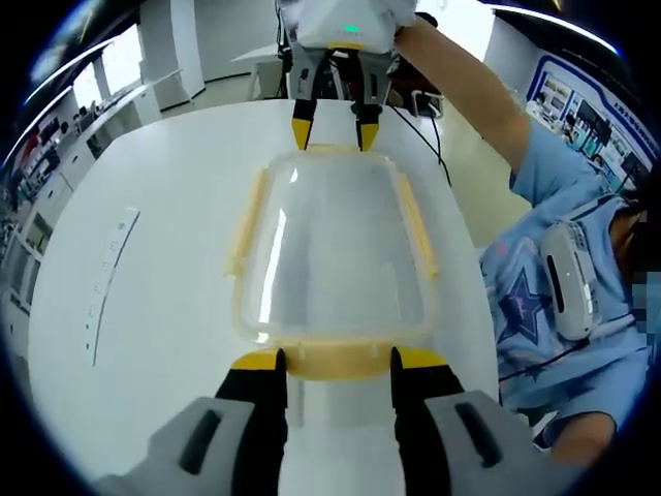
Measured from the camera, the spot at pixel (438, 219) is 0.297 m away.
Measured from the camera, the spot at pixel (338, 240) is 0.222 m away.
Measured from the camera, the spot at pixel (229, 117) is 0.459 m away.
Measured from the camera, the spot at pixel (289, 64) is 0.597 m away.
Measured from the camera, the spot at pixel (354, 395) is 0.174 m away.
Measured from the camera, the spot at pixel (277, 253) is 0.215 m away.
